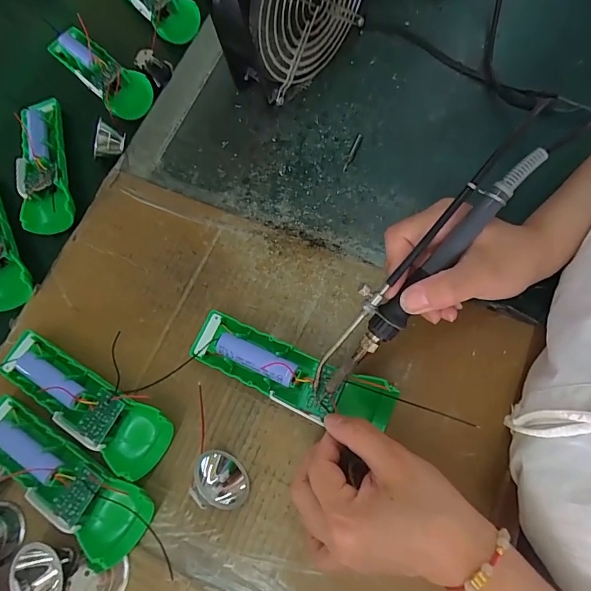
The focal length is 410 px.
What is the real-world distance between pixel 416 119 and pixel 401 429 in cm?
28.2

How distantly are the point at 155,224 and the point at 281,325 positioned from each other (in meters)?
0.15

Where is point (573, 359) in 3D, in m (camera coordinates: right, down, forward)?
(0.152, 0.035, 0.221)

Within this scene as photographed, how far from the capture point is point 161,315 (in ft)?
1.14

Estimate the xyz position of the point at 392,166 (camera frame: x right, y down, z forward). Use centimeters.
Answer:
(9.1, -12.1, 37.9)

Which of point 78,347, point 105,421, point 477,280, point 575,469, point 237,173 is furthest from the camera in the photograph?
point 237,173

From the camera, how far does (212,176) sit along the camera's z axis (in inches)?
15.09

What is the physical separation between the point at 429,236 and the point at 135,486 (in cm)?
26.5

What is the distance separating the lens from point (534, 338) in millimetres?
312

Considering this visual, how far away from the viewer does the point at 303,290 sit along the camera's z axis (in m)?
0.34

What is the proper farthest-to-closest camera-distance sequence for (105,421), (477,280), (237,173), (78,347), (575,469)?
1. (237,173)
2. (78,347)
3. (105,421)
4. (477,280)
5. (575,469)

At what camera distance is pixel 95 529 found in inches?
11.28

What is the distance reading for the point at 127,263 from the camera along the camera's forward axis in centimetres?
36.0

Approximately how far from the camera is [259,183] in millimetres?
380

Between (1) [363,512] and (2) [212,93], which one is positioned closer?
(1) [363,512]

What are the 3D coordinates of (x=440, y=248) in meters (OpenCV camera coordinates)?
(0.092, -0.030, 0.256)

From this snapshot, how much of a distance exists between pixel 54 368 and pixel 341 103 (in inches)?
13.64

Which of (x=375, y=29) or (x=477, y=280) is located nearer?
(x=477, y=280)

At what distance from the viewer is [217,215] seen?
1.207ft

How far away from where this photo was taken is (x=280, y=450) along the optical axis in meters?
0.31

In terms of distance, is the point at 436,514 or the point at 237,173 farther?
the point at 237,173

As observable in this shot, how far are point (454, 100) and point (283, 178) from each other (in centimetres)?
17.8

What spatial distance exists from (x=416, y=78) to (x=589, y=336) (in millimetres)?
292
